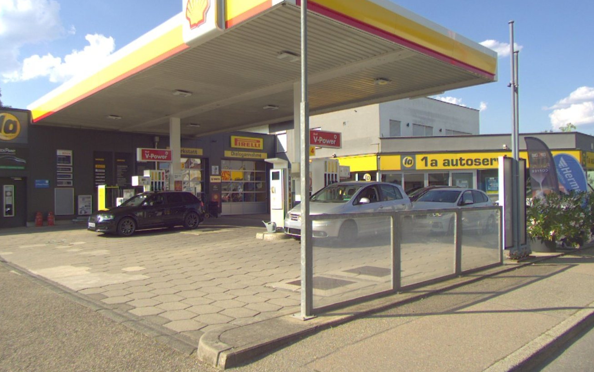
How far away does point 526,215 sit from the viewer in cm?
933

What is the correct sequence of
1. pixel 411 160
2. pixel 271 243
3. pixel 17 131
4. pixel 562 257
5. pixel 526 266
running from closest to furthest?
pixel 526 266 < pixel 562 257 < pixel 271 243 < pixel 17 131 < pixel 411 160

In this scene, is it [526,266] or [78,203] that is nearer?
[526,266]

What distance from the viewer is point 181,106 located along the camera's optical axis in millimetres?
17771

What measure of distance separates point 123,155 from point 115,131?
48.8 inches

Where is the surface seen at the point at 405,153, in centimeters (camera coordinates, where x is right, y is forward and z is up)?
(558, 2440, 165)

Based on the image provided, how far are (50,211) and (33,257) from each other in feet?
35.3

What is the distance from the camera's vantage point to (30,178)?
1922 cm

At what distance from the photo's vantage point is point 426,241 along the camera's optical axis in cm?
1185

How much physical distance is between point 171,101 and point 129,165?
7352 millimetres

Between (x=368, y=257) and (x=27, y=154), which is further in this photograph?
(x=27, y=154)

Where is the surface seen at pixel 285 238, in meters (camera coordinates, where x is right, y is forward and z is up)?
(-0.34, 12.08, -1.35)

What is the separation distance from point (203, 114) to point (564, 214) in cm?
1403

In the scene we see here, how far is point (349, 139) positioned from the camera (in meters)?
26.2

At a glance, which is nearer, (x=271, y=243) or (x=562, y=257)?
(x=562, y=257)

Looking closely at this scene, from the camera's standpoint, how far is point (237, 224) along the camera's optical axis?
701 inches

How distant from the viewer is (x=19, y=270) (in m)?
8.22

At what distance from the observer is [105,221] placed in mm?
14045

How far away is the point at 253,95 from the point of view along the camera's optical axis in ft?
53.5

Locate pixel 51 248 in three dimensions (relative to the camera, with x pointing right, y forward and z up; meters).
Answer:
(-6.57, 11.43, -1.61)

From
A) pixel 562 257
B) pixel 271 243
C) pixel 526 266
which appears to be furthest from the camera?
pixel 271 243

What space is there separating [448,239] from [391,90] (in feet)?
19.6

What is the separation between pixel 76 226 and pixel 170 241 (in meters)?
7.60
